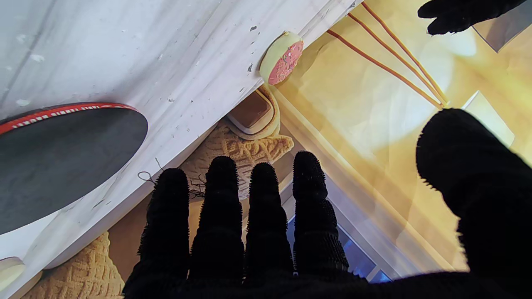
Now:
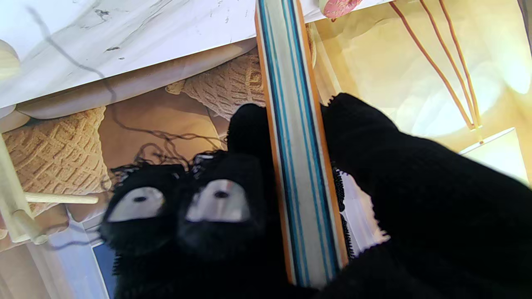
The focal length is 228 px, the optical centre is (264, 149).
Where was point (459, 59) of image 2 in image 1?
[404, 51]
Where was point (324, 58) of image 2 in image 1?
[285, 103]
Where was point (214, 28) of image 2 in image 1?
[179, 140]
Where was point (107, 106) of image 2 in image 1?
[109, 230]
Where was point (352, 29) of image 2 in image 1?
[299, 66]
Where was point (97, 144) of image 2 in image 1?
[113, 269]
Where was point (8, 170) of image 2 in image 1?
out of view
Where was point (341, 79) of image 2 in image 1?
[308, 116]
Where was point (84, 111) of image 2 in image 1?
[90, 244]
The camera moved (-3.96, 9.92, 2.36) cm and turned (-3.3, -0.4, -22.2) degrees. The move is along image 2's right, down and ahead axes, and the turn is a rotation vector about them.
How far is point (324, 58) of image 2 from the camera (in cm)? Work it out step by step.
Same point in image 1: (285, 103)
Lens distortion: small
With the camera's turn undone = (285, 103) rotated by (3.3, 0.4, 22.2) degrees = (305, 101)
Shift in y = 101 - 58 = 43 px
Pixels from centre = 101 - 149 = -48 px
Depth = (focal length · move down - pixels from centre · move ahead) / shift = (228 · 9.92 - (-48) · 2.36) / 43 = (2261.76 - (-113.28)) / 43 = 2375.04 / 43 = 55.2 cm
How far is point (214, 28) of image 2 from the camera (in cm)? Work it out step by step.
Same point in image 1: (179, 140)
Lens distortion: small
With the camera's turn undone = (179, 140) rotated by (3.3, 0.4, 22.2) degrees = (192, 96)
Shift in y = 96 - 28 = 68 px
Pixels from centre = 96 - 149 = -53 px
Depth = (focal length · move down - pixels from centre · move ahead) / shift = (228 · 9.92 - (-53) · 2.36) / 68 = (2261.76 - (-125.08)) / 68 = 2386.84 / 68 = 35.1 cm
